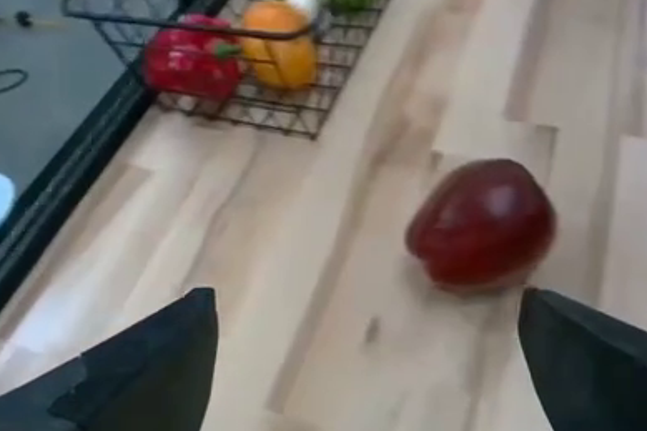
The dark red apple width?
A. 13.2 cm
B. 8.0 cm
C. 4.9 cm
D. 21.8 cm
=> B.
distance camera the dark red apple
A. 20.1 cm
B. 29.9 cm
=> B.
